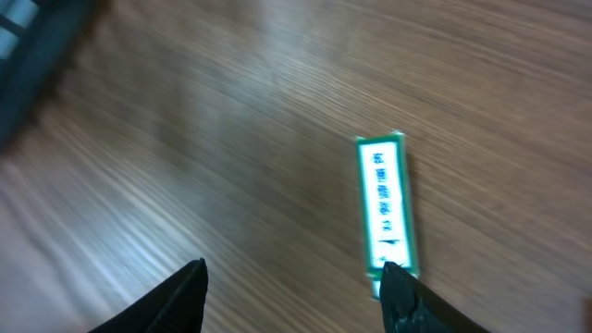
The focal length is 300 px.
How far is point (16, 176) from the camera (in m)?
0.319
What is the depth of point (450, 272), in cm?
20.9
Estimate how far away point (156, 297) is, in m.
0.068
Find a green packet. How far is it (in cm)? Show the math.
Pixel: (389, 234)
Edges: (363, 212), (410, 207)
Size in the image = sqrt((410 - 363)**2 + (212 - 207)**2) = 47 px
True size ~ 3.1 cm
Depth = focal length * true size / size in the image = 300 * 3.1 / 47 = 19.8 cm
